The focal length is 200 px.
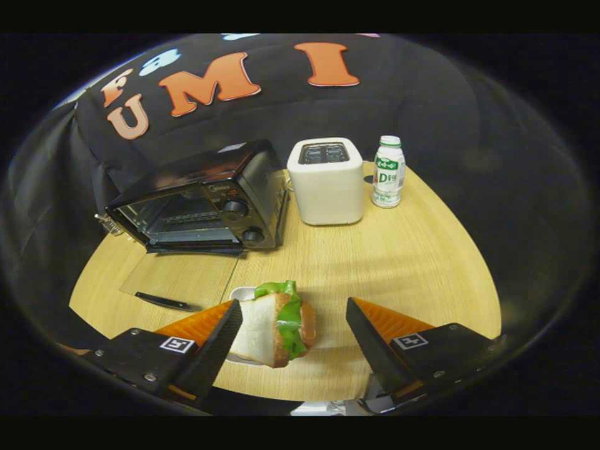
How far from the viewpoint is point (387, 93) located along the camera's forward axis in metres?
0.50

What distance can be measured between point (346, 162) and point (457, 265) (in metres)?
0.28

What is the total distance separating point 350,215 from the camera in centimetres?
36.2

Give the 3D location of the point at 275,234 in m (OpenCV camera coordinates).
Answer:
(-0.041, 0.018, 0.341)

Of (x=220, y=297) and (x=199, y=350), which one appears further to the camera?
(x=220, y=297)

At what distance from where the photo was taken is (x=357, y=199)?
337 millimetres

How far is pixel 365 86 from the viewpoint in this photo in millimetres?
495

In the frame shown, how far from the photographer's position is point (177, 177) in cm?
29.7

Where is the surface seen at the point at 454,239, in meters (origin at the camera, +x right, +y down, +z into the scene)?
(0.296, 0.028, 0.309)

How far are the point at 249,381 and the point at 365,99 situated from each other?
33.64 inches

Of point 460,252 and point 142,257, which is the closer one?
point 460,252

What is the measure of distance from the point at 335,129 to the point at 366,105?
0.15m

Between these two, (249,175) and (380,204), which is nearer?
(249,175)

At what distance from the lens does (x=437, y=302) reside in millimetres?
232

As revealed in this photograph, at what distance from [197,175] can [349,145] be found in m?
0.27

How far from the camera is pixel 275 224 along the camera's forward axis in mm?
348

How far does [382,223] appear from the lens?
0.38 metres
